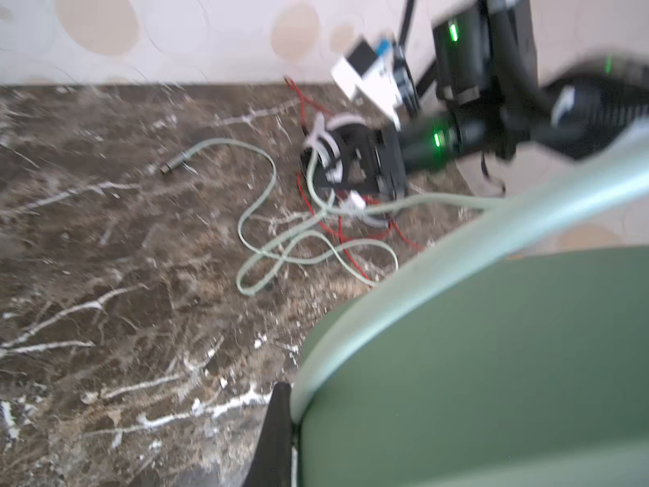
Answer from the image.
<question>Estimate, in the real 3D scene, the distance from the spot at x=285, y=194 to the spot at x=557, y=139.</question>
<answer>Approximately 371 mm</answer>
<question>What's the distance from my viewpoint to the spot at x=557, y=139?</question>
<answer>Approximately 237 mm</answer>
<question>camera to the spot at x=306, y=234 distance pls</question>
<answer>Approximately 486 mm</answer>
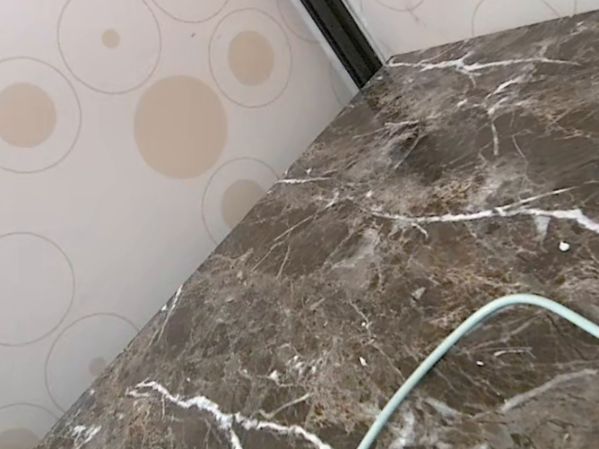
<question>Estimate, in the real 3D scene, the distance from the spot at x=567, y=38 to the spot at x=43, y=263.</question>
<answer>Approximately 504 mm</answer>
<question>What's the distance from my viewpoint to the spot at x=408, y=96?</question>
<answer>Approximately 573 mm</answer>
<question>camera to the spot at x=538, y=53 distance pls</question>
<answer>Approximately 472 mm</answer>
